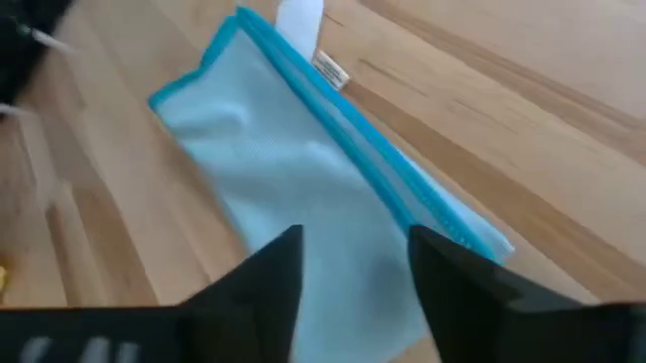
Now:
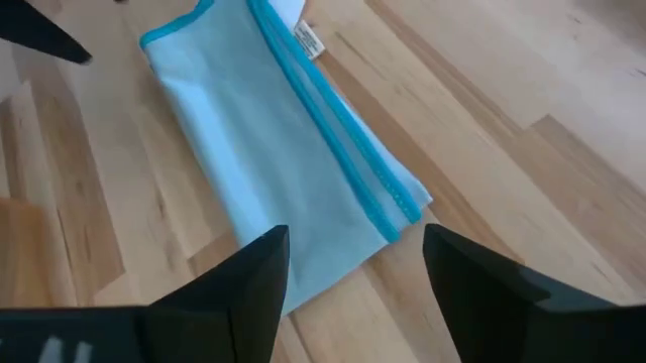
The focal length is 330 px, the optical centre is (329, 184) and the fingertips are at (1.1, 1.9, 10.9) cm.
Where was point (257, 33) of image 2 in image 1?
[274, 72]
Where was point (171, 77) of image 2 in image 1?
[189, 137]
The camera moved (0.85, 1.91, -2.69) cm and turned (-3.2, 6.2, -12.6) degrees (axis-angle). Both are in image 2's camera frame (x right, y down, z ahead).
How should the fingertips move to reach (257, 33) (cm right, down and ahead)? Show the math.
In image 1: (274, 72)
Lens distortion: small
With the camera's turn undone = (274, 72) rotated by (3.2, -6.2, 12.6) degrees = (264, 35)
Disparity in x = 264 - 257 = 7 px, too small to triangulate
Estimated depth ≈ 21.4 cm
Right of the camera = (x - centre x) · depth / focal length = (257 - 329) · 21.4 / 330 = -4.7 cm
Down from the camera = (y - centre y) · depth / focal length = (33 - 184) · 21.4 / 330 = -9.8 cm
Offset = (right, down, depth) - fingertips = (-4.7, -9.8, 21.4) - (1.1, 1.9, 10.9) = (-5.8, -11.7, 10.5) cm
Between the fingers? no
